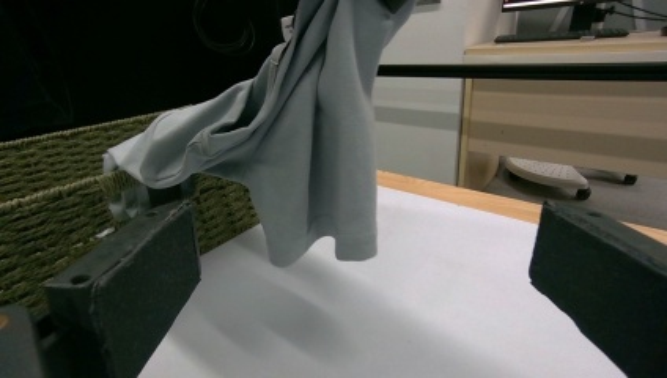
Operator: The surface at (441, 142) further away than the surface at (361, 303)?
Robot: yep
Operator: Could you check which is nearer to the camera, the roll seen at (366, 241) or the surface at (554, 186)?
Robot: not in frame
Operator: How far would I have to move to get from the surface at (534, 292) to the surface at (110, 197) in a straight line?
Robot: about 37.6 cm
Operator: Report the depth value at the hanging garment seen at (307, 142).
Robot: about 22.2 cm
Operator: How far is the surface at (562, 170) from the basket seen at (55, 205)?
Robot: about 195.1 cm
